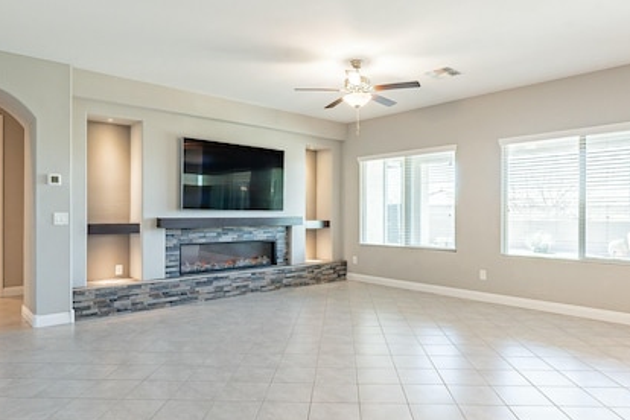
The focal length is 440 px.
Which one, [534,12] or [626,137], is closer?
[534,12]

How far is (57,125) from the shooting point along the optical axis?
15.9 ft

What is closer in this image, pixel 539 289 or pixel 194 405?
pixel 194 405

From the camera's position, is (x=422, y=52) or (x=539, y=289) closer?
(x=422, y=52)

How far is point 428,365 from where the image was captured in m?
3.51

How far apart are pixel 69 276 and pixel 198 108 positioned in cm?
267

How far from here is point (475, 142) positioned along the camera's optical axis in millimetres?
6189

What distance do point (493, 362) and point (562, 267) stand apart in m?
2.39

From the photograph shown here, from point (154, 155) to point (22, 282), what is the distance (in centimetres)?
298

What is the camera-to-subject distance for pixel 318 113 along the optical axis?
7208 mm

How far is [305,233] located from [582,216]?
4338 millimetres

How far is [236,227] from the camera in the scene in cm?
676

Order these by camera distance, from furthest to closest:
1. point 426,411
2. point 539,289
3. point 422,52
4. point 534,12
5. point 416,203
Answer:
1. point 416,203
2. point 539,289
3. point 422,52
4. point 534,12
5. point 426,411

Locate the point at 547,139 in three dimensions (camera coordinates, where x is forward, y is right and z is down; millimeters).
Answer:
(5468, 2893, -879)

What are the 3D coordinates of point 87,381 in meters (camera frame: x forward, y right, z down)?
(3.23, -1.64, 1.24)

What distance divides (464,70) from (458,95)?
3.77ft

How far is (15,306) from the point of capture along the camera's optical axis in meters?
5.82

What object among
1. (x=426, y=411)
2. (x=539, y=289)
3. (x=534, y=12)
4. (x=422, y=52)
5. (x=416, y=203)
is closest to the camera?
(x=426, y=411)

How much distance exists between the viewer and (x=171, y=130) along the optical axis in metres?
6.06

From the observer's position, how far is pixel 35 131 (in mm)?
4748

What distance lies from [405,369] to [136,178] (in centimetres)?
426

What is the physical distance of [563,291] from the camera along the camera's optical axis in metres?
5.29

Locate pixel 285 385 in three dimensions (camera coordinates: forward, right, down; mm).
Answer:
(3131, -208, 1243)
